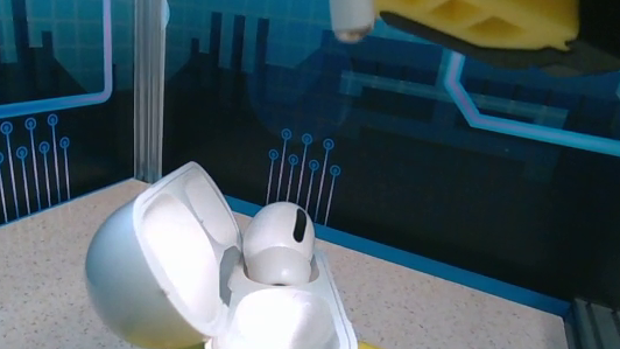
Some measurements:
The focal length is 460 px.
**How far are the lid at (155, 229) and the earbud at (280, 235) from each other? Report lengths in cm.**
3.0 cm.

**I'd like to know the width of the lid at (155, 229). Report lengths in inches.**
0.8 in.

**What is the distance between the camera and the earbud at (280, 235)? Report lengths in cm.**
8.7 cm.

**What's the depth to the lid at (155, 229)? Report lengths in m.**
0.064 m.

